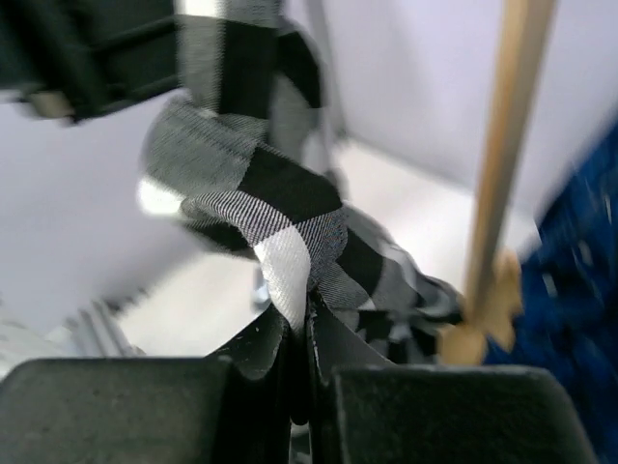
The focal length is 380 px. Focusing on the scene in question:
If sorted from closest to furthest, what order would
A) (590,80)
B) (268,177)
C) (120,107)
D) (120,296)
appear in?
1. (268,177)
2. (120,107)
3. (590,80)
4. (120,296)

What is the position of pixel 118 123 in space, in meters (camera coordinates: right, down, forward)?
(-0.345, -0.202, 0.678)

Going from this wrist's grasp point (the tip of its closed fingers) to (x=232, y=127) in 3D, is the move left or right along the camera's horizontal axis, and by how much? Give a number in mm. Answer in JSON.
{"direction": "left", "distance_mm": 23}

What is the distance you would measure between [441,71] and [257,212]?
70.1 centimetres

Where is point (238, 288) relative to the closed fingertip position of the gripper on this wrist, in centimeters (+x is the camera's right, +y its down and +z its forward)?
(-13.9, 8.9, 62.5)

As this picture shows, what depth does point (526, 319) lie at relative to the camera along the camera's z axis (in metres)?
0.518

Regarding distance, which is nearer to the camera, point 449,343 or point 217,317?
point 449,343

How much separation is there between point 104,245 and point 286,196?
76.4 centimetres

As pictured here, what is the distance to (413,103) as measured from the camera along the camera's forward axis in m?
0.797

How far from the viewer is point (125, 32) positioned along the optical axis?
153 millimetres

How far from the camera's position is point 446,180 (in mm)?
851

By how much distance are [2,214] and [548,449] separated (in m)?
0.804

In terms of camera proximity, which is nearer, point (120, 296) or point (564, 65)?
point (564, 65)

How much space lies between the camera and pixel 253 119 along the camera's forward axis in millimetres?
138

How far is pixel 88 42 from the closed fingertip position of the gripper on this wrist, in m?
0.129

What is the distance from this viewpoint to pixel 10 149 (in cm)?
59.4

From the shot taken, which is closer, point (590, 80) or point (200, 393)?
point (200, 393)

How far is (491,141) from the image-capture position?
13.13 inches

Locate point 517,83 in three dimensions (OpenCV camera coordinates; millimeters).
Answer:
(162, -118, 291)

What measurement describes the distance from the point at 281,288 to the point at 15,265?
2.538 ft

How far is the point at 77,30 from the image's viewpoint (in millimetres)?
148

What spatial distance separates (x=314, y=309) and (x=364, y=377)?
0.266 feet

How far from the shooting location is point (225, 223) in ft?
0.401

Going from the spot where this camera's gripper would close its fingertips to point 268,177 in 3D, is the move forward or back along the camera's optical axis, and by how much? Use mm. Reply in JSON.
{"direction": "back", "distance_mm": 23}

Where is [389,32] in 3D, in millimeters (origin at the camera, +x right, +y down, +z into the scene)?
(157, -395, 733)

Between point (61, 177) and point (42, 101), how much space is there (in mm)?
623

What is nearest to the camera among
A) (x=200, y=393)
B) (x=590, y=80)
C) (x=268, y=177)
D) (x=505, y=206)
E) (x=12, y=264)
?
(x=200, y=393)
